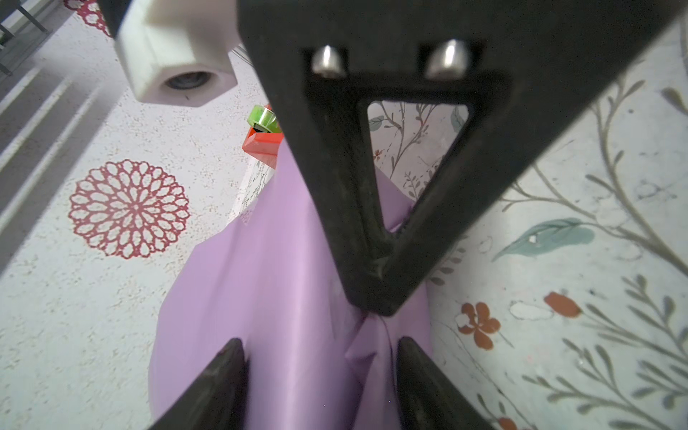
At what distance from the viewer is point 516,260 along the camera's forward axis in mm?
98

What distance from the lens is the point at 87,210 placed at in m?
0.39

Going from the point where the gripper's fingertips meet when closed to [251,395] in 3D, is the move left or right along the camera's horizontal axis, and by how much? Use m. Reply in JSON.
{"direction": "left", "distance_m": 0.023}

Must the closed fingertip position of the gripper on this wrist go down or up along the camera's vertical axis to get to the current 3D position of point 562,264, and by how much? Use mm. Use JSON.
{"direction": "up", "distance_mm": 33}

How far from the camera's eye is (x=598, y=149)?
90mm

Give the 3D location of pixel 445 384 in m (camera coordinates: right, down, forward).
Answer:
(0.033, 0.045, 0.068)

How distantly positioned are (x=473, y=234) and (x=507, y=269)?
0.77 inches

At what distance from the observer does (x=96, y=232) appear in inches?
15.27

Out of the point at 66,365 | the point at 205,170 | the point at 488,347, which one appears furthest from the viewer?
the point at 205,170

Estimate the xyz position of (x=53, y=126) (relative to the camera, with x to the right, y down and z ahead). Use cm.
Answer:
(-44.1, -13.0, 38.7)

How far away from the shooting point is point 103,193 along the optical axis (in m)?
0.41

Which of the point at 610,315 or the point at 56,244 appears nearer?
the point at 610,315

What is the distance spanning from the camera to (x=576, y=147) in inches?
3.76

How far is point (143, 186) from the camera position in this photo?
0.44 m

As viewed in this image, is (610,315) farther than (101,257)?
No

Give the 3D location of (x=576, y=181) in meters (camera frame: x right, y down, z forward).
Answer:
(0.095, -0.011, 0.092)

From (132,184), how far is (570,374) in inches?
22.08

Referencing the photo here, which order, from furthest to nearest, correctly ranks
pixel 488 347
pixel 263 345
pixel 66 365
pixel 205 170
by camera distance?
1. pixel 205 170
2. pixel 66 365
3. pixel 488 347
4. pixel 263 345

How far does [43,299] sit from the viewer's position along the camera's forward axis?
0.34 metres

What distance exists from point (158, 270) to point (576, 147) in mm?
527

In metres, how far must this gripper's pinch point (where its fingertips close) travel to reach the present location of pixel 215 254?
0.10

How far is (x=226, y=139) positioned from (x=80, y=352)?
0.42 m

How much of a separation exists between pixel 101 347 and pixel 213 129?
0.41m

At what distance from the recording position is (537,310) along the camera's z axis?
88mm

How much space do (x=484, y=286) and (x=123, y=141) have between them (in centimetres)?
57.0

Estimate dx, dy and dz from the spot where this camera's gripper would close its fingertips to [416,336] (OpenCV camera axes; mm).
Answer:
(37, -1, 6)

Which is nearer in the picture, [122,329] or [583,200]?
[583,200]
